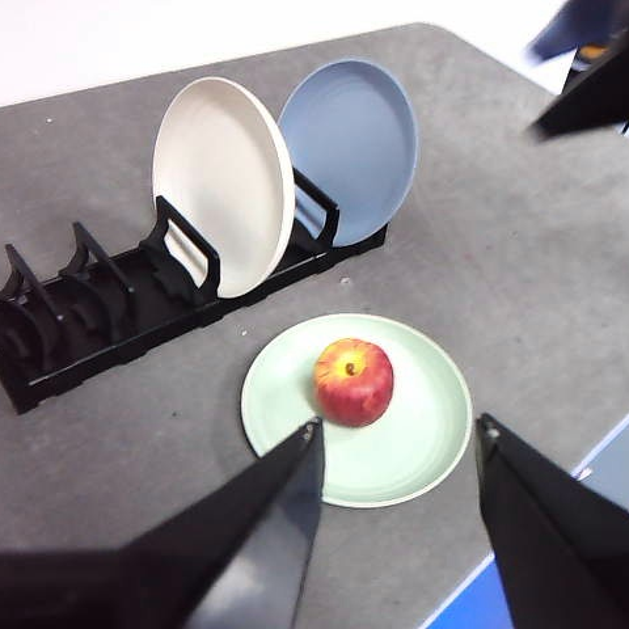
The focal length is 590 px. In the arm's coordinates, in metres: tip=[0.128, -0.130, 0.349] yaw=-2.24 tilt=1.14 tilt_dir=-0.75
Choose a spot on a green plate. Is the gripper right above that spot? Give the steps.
Green plate: pixel (419, 459)
Going straight down, the gripper lands: below the image
Gap right in the image ≈ 0.073 m
Gap up in the image ≈ 0.206 m
Image right, in the arm's axes = (cos(yaw), sin(yaw)) = (cos(-2.24), sin(-2.24)) = (-0.620, -0.784)
Image up, in the arm's axes = (-sin(yaw), cos(yaw)) = (0.784, -0.620)
Move = gap right × image right + gap up × image up = 0.073 × (-0.620, -0.784) + 0.206 × (0.784, -0.620) = (0.116, -0.185) m
Goal = tip + move = (0.128, -0.130) + (0.116, -0.185) = (0.244, -0.315) m
Distance to move = √(0.116² + (-0.185)²) = 0.218 m
Lined up (within 0.02 m)? 0.218 ≥ 0.02, so no
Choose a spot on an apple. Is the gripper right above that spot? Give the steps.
Apple: pixel (355, 383)
Going straight down, the gripper lands: below the image
Gap right in the image ≈ 0.009 m
Gap up in the image ≈ 0.235 m
Image right, in the arm's axes = (cos(yaw), sin(yaw)) = (cos(-2.24), sin(-2.24)) = (-0.620, -0.784)
Image up, in the arm's axes = (-sin(yaw), cos(yaw)) = (0.784, -0.620)
Move = gap right × image right + gap up × image up = 0.009 × (-0.620, -0.784) + 0.235 × (0.784, -0.620) = (0.179, -0.153) m
Goal = tip + move = (0.128, -0.130) + (0.179, -0.153) = (0.307, -0.283) m
Distance to move = √(0.179² + (-0.153)²) = 0.235 m
Lined up (within 0.02 m)? 0.235 ≥ 0.02, so no
